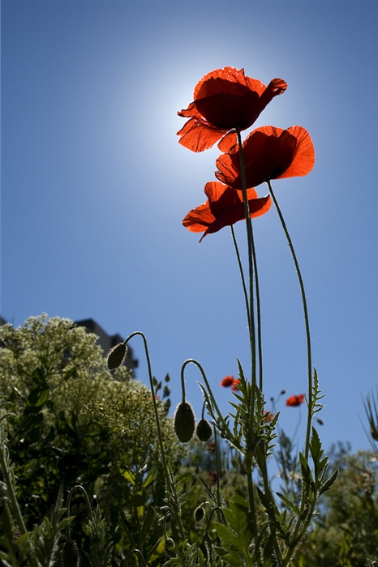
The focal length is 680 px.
depth from camera for the red poppy flower at column 225, row 106
A rough figure will do.
The camera is 390 millimeters from the red poppy flower at column 225, row 106.

From pixel column 247, row 117, how far is the seed pod at column 184, row 422? A rough figure will do.
Around 190 millimeters.

Could you estimate how far the seed pod at column 184, row 422 is from the camera? A rough figure will do.
The depth is 423 millimeters.

Let me check the distance from the red poppy flower at column 225, row 106 to pixel column 309, row 478. A rough figure will do.
~210 millimeters

From this vantage point, how far off is pixel column 226, row 169? A rough figure will do.
I'd estimate 414 millimeters.

depth from camera for pixel column 309, row 478
A rough figure will do.
The camera is 323 millimeters from pixel column 309, row 478.

